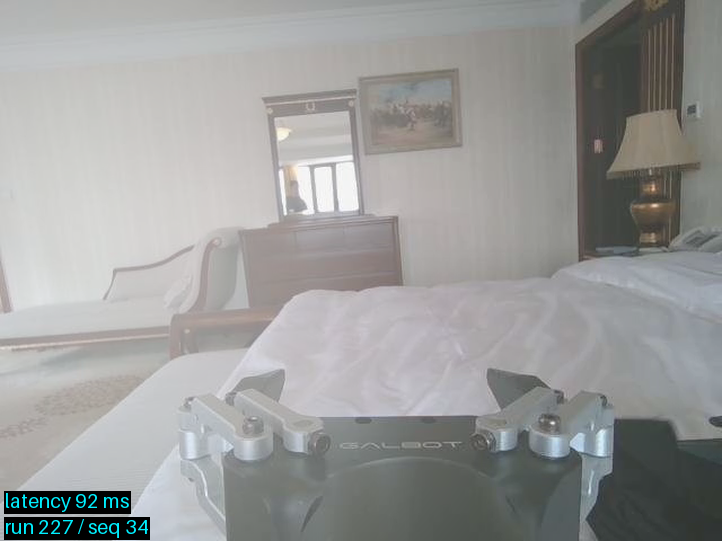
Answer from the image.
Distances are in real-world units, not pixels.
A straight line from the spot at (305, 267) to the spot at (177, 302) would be 0.92 meters long.
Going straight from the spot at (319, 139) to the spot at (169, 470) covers 3.33 meters.
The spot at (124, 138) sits 3.56 meters from the camera.
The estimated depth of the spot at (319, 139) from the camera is 3.58 meters.
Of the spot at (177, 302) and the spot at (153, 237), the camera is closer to the spot at (177, 302).
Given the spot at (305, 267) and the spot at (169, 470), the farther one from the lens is the spot at (305, 267).
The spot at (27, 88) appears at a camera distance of 3.49 meters.
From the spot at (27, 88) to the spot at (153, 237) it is 1.49 meters.
